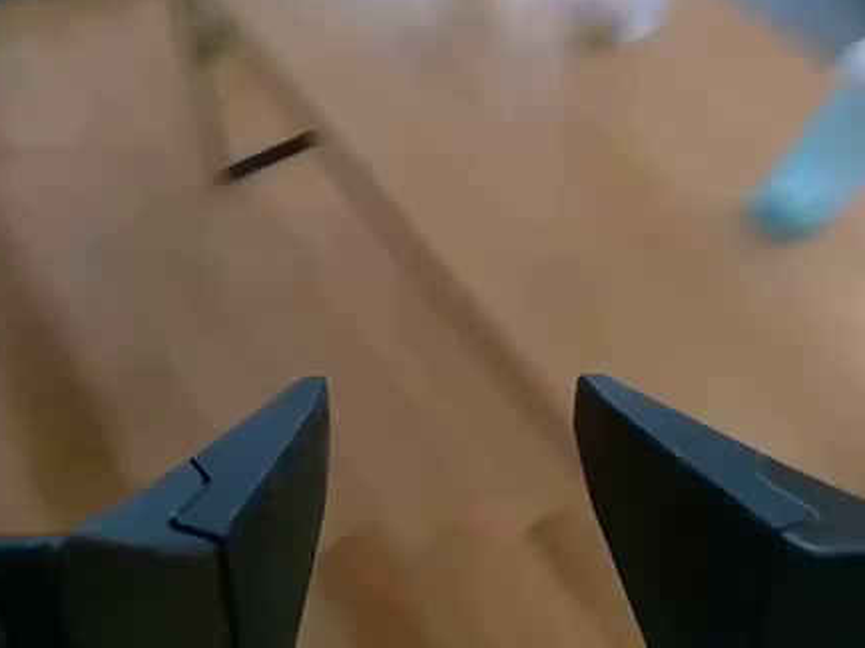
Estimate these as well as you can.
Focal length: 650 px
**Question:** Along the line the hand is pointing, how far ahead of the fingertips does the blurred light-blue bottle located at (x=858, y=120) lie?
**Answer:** 3.4 in.

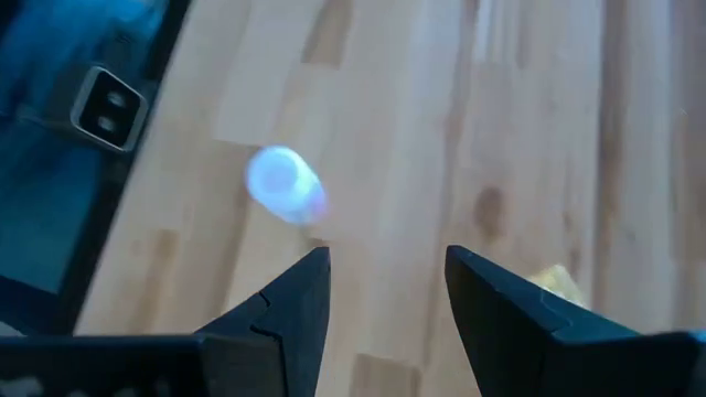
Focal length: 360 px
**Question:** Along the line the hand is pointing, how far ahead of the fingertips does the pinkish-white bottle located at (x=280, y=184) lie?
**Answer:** 2.9 in.

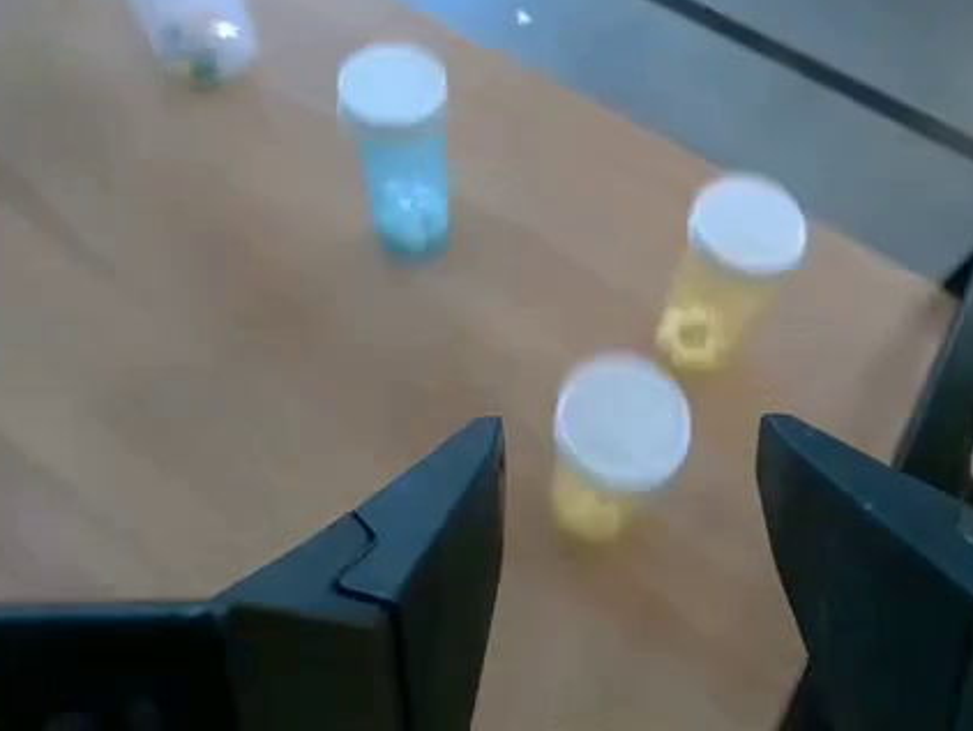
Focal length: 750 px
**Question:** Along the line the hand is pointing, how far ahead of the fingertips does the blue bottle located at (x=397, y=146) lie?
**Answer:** 3.6 in.

